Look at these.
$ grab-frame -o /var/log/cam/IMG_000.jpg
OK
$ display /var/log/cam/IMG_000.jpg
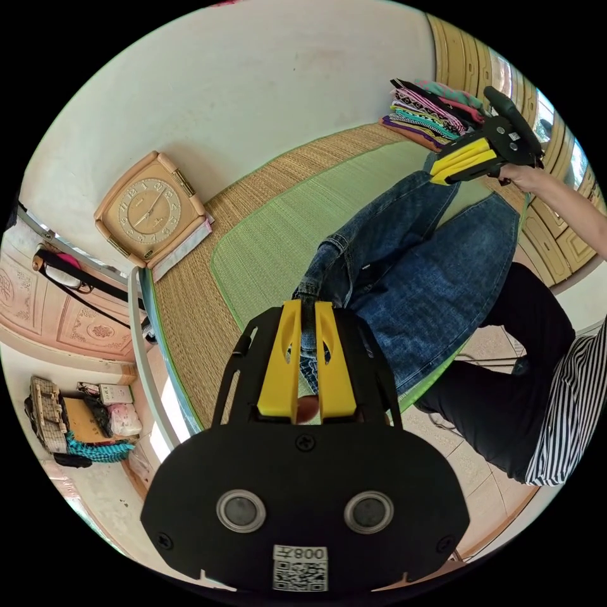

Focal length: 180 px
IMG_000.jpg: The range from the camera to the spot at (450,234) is 0.418 meters.
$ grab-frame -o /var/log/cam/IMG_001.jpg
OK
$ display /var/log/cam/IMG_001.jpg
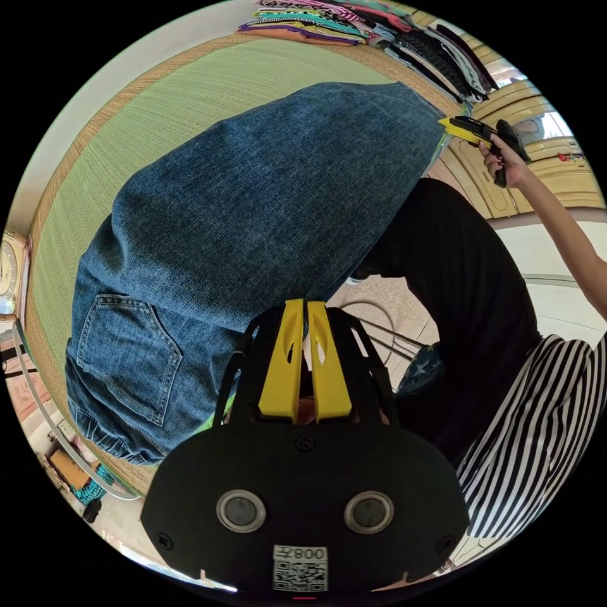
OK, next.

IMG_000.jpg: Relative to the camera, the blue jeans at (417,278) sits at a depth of 0.397 meters.
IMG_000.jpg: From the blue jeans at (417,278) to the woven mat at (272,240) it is 0.432 meters.
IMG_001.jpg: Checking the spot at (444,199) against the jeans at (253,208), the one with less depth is the jeans at (253,208).
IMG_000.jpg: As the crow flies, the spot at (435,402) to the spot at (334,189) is 0.721 meters.
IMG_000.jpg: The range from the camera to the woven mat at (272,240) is 0.527 meters.
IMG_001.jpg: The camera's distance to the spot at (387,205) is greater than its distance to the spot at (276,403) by 0.135 meters.
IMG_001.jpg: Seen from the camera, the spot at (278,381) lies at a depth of 0.073 meters.
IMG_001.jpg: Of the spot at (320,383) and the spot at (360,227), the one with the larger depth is the spot at (360,227).
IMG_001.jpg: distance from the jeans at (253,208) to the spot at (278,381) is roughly 0.163 meters
